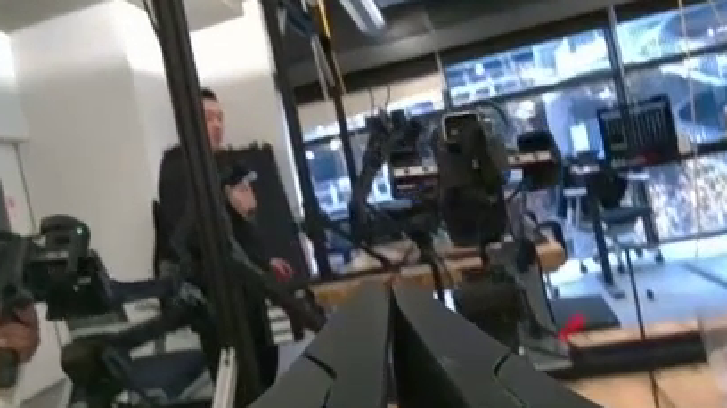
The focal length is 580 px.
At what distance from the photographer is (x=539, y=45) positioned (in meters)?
4.677

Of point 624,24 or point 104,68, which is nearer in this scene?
point 104,68

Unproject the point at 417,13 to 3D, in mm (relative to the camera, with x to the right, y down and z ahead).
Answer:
(449, -1592, 4862)

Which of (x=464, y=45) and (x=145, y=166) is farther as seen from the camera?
(x=464, y=45)

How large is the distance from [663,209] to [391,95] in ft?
7.560

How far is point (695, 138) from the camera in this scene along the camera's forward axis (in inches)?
172.22

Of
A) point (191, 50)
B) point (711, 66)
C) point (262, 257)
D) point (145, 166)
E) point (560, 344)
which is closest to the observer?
point (560, 344)

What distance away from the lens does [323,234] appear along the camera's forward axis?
94.54 inches

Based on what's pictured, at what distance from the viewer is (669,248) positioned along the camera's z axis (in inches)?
174.75

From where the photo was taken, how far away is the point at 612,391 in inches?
26.85

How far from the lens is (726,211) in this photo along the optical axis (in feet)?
14.230

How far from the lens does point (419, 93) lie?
16.004 feet

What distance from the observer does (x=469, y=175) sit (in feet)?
1.965

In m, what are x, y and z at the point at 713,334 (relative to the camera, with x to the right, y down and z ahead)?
(0.305, 0.114, 0.513)

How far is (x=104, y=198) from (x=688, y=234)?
14.149 feet

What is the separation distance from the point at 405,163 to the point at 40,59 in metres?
4.497

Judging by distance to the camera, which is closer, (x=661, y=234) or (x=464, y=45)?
(x=661, y=234)

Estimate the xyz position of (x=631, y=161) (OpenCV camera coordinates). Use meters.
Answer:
(1.952, -0.313, 4.286)

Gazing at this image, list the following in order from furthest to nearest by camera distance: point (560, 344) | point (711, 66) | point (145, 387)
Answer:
point (711, 66)
point (145, 387)
point (560, 344)

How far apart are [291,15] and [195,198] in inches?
76.28

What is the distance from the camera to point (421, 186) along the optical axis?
0.634 m

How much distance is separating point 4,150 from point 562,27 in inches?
170.57

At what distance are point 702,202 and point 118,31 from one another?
14.661 feet
